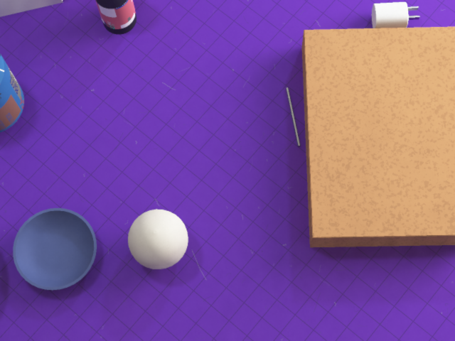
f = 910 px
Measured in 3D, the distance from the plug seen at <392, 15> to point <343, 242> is 29 cm.
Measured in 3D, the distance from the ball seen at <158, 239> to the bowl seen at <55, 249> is 14 cm.
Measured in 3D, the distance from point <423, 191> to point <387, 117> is 9 cm.
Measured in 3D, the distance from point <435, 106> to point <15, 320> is 53 cm.
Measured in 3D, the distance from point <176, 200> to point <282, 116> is 16 cm.
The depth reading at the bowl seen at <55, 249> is 105 cm.
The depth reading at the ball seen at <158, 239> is 98 cm.
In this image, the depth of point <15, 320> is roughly 102 cm.
